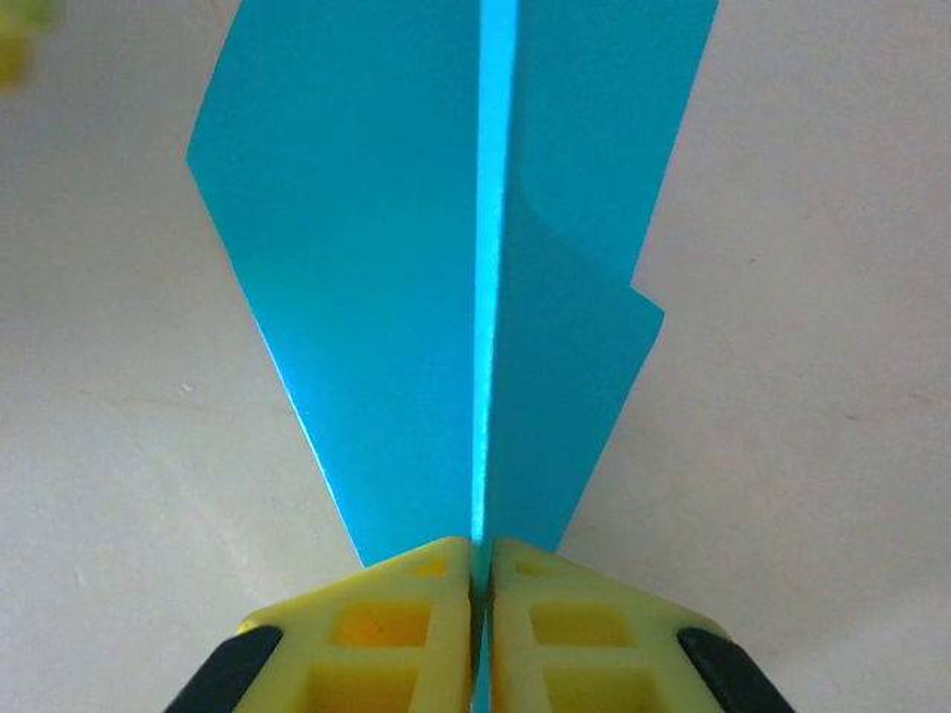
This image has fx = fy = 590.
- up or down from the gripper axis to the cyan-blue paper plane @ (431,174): up
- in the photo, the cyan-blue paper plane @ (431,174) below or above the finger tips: above
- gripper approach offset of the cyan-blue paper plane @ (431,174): 2.1 inches
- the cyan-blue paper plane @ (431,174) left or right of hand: left
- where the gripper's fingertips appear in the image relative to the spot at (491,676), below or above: above
